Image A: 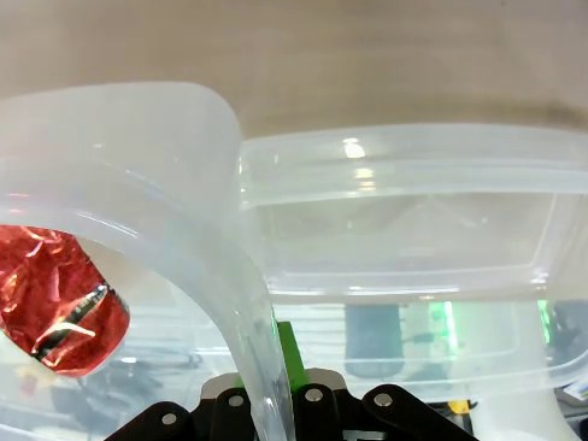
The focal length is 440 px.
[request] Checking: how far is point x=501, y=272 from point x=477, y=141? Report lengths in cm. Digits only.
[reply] 14.4
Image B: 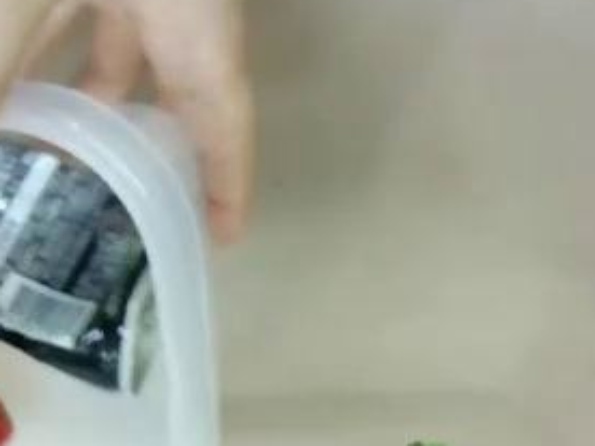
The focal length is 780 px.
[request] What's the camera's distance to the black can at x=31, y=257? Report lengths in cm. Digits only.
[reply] 20.9
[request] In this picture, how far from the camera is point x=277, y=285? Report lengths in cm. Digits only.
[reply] 38.0
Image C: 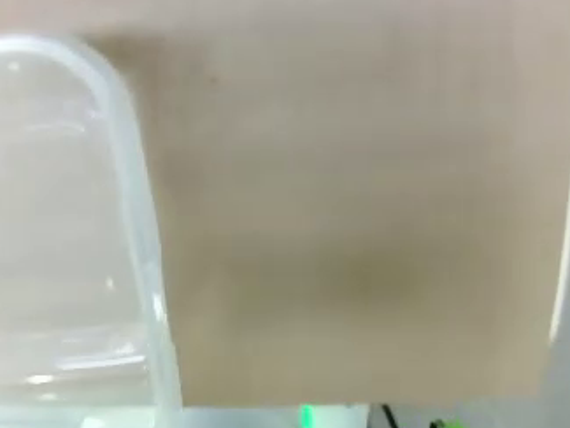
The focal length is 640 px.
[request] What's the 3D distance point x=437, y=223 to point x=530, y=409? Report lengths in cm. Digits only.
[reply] 123.7
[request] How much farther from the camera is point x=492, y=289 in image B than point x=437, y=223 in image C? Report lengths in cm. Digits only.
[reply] 5.2
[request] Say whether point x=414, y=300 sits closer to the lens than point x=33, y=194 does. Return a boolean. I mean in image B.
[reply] False
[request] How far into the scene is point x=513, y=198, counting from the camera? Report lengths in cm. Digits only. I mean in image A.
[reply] 31.7
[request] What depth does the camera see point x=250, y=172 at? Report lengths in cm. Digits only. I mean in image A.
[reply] 31.0
